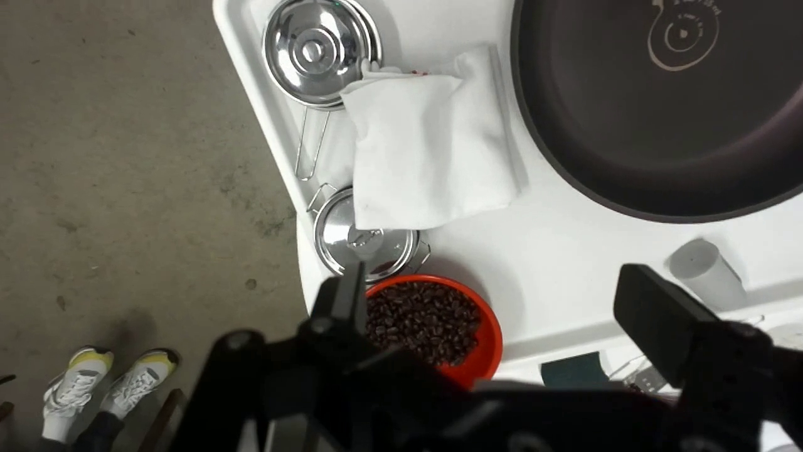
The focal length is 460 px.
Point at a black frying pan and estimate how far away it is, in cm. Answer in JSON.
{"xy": [659, 113], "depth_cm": 41.9}
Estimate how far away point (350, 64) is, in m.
0.41
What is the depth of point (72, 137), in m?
1.28
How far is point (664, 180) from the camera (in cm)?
42.9
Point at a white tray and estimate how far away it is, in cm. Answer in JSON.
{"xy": [558, 273], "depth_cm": 49.7}
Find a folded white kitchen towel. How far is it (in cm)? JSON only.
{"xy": [433, 147], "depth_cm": 40.3}
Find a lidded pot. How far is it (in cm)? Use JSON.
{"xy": [341, 234], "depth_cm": 45.4}
